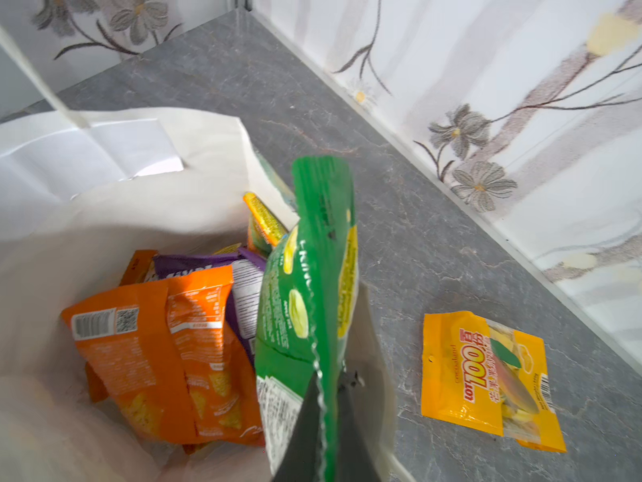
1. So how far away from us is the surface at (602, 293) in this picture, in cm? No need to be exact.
approx. 48 centimetres
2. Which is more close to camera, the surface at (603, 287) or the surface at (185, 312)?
the surface at (185, 312)
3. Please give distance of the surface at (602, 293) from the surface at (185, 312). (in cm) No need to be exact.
approx. 67 centimetres
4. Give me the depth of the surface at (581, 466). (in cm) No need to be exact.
approx. 41 centimetres
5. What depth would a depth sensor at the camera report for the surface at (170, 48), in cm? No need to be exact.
approx. 47 centimetres
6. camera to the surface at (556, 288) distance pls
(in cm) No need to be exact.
approx. 52 centimetres
